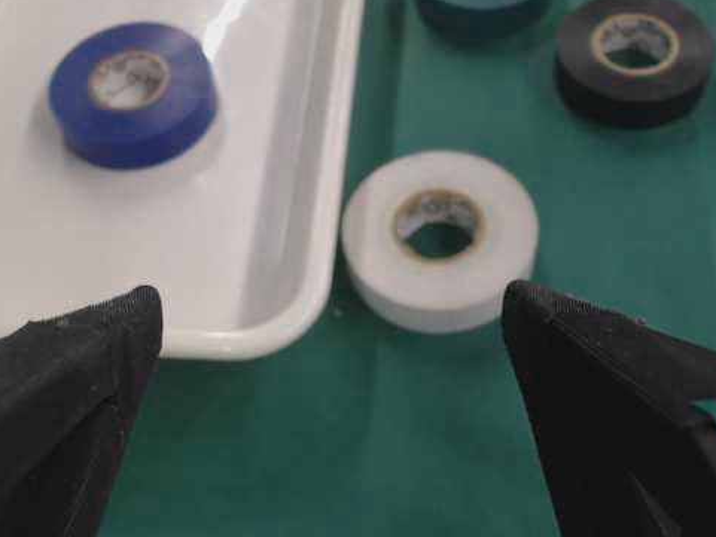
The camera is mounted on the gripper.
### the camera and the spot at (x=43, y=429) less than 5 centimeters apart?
No

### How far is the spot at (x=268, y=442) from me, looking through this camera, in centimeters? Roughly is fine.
The spot at (x=268, y=442) sits about 35 centimeters away.

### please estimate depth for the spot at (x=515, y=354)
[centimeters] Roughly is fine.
The camera is 16 centimeters from the spot at (x=515, y=354).

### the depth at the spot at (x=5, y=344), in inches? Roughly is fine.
I'd estimate 5 inches.

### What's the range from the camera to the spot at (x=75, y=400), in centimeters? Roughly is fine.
The depth is 12 centimeters.

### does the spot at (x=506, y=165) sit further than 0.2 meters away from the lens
Yes

